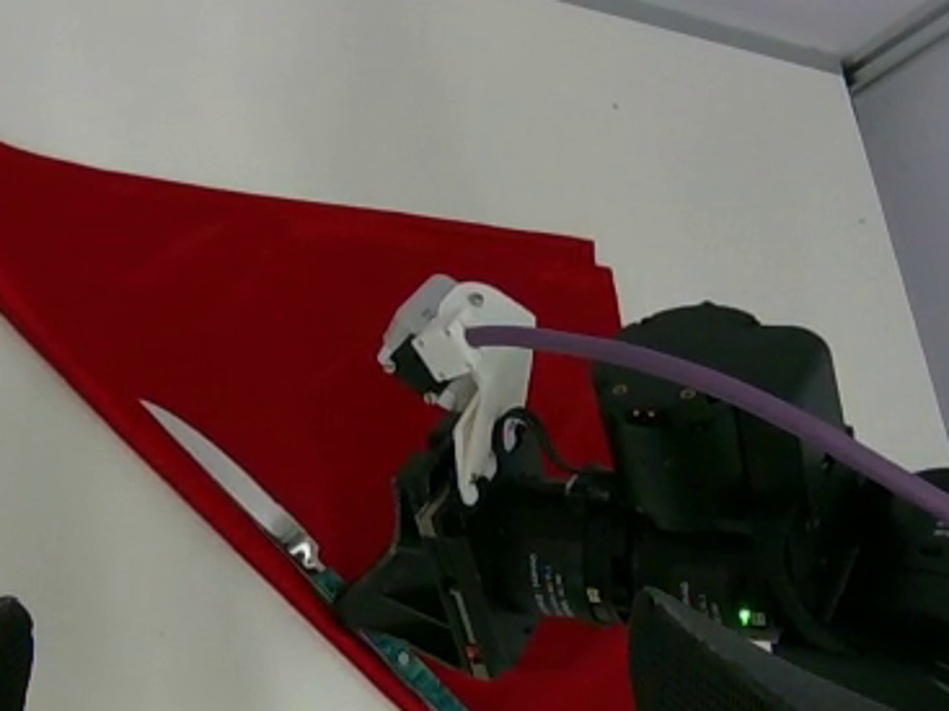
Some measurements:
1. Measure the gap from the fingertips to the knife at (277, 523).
35 cm from the fingertips.
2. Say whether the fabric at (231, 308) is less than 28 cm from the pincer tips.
nope
